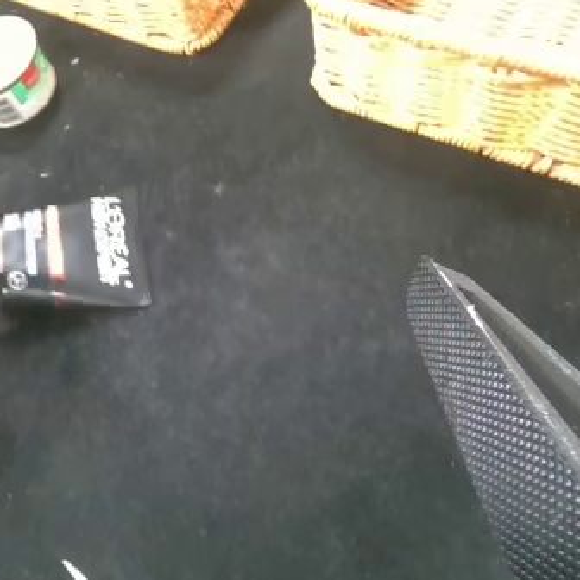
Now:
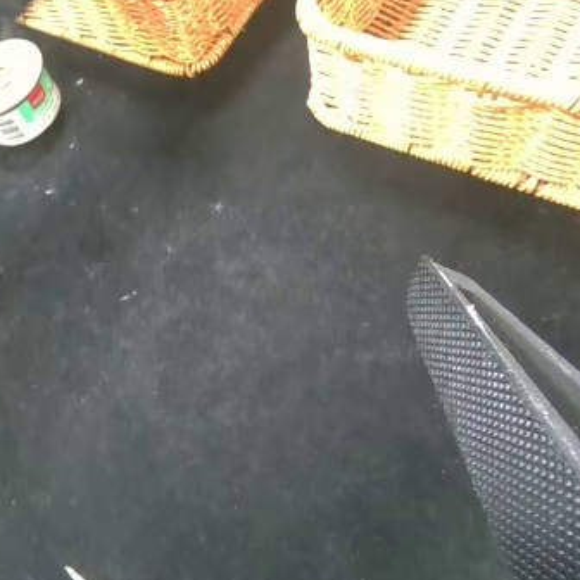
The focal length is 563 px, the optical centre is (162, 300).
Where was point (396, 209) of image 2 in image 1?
[403, 192]
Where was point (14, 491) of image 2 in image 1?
[11, 483]
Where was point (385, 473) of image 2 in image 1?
[392, 466]
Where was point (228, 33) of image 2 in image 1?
[229, 9]
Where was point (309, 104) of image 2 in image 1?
[313, 82]
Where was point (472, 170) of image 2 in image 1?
[483, 149]
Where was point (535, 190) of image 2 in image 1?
[550, 171]
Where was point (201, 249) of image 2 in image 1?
[200, 234]
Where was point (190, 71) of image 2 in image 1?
[189, 49]
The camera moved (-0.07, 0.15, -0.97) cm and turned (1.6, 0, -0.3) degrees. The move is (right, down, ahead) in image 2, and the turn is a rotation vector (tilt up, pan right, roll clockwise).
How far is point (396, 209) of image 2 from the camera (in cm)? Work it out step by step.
In image 1: (403, 192)
Lens distortion: small
Without the rotation = (403, 192) rotated by (-1.6, 0, 0.3) degrees = (402, 209)
Shift in x = 402 - 396 = 6 px, too small to triangulate
Depth ~ 29.1 cm
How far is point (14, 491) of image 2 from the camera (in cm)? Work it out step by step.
In image 1: (11, 483)
Lens distortion: small
Without the rotation = (11, 483) rotated by (-1.6, 0, 0.3) degrees = (9, 500)
Shift in y = 500 - 491 = 9 px, too small to triangulate
Depth ~ 30.4 cm
